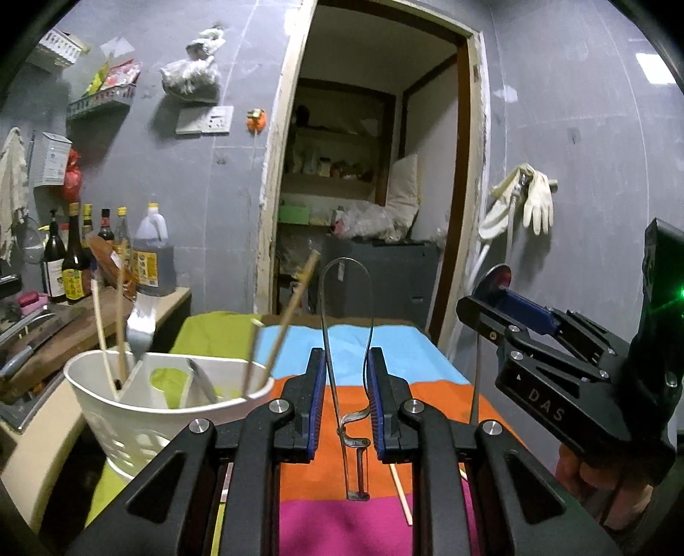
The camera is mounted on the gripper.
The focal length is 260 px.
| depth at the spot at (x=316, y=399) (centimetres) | 8.5 |
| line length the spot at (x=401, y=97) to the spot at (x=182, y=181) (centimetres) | 190.1 |
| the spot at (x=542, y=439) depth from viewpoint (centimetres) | 56.4 |
